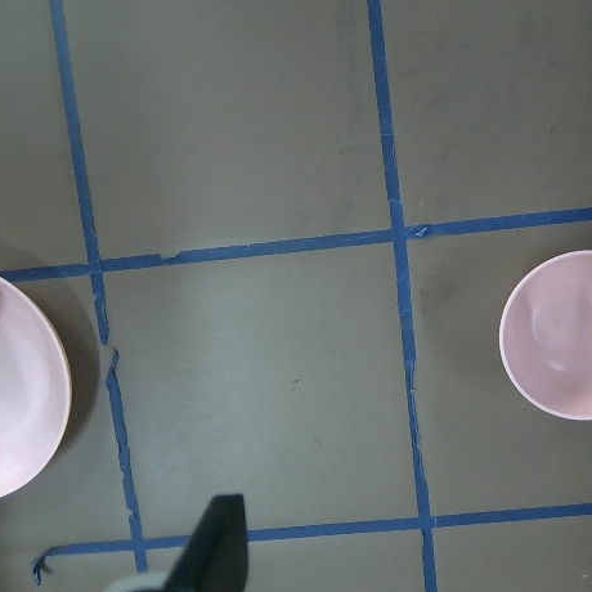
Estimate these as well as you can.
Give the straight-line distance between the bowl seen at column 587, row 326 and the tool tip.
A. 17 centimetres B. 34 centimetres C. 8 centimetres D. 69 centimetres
B.
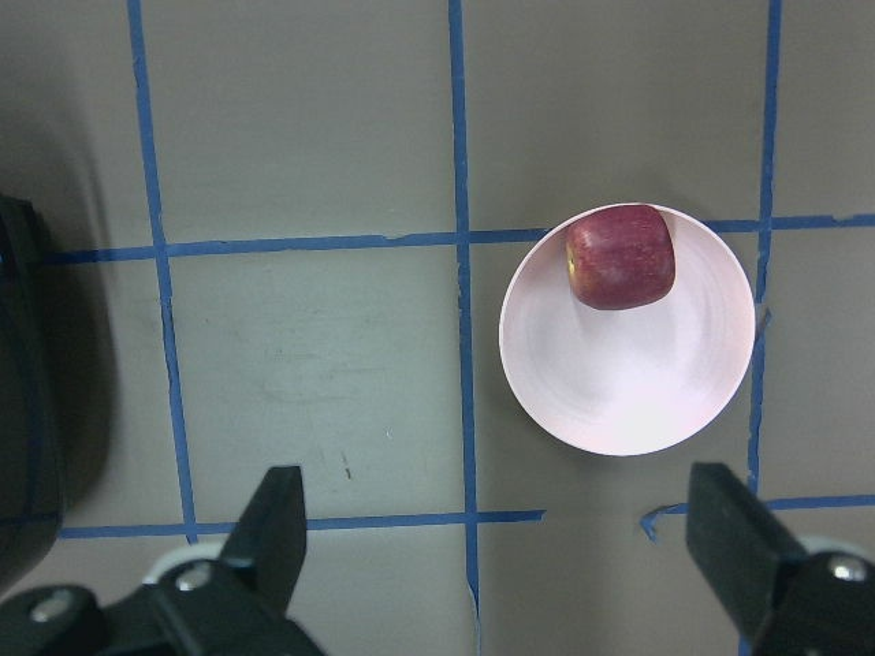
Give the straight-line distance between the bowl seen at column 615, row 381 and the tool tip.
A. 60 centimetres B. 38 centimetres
B.
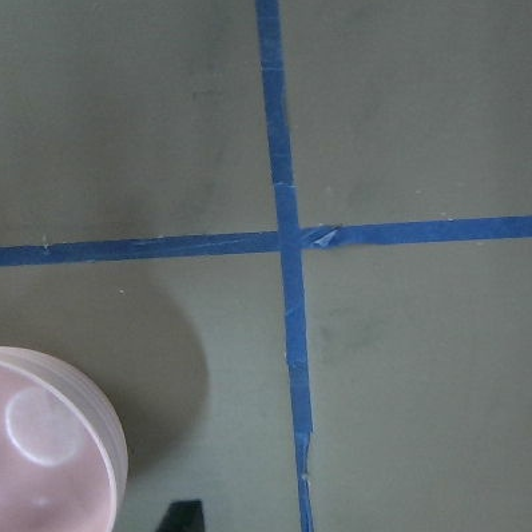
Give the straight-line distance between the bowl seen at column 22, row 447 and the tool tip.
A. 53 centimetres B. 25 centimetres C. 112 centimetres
B.
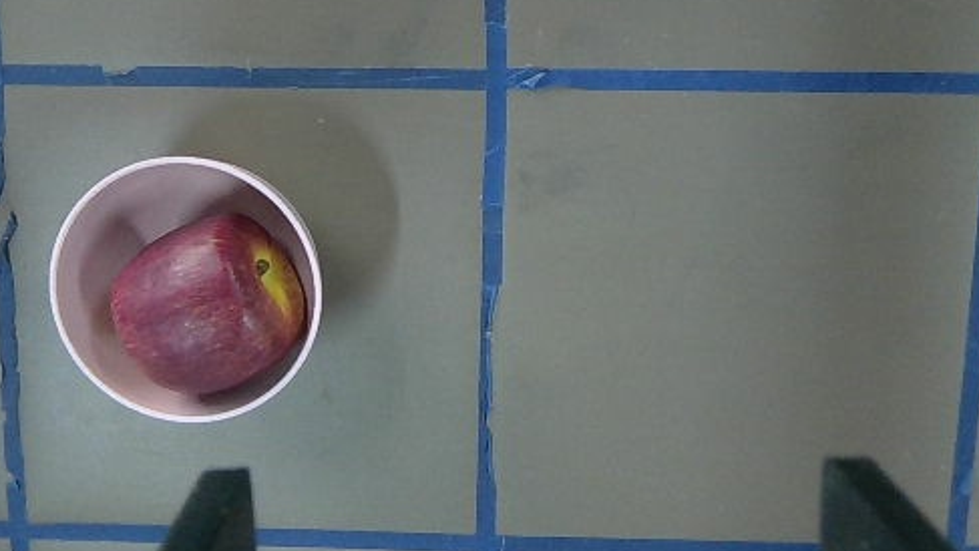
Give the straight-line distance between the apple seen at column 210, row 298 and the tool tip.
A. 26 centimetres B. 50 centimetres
A.
